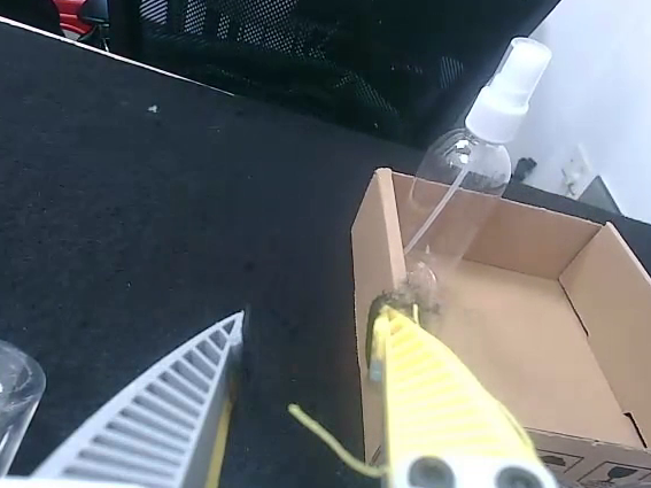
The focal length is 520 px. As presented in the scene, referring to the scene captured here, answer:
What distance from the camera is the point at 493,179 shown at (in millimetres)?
254

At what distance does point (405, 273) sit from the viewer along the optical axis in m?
0.233

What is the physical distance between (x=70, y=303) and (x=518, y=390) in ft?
0.759

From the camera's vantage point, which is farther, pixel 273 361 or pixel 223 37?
pixel 223 37

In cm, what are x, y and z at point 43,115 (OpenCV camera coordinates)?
(-18.7, -8.5, 33.8)

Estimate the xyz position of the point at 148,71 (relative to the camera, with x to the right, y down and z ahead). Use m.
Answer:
(-0.143, -0.140, 0.415)

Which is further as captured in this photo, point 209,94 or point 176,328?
point 209,94

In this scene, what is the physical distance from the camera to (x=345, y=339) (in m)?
0.277

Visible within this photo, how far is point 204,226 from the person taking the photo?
0.307 meters

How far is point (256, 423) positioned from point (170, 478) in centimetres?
15.4

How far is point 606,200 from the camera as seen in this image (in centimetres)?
129.9

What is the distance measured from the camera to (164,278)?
0.888 feet

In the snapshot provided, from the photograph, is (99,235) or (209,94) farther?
(209,94)

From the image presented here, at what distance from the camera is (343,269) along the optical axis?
0.316 meters

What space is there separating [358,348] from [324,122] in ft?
0.754

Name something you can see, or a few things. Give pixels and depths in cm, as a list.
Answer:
- capped bottle [464,190]: 25.6 cm
- box [377,257]: 26.2 cm

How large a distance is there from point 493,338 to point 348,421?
0.111 meters

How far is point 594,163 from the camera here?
4.611 ft
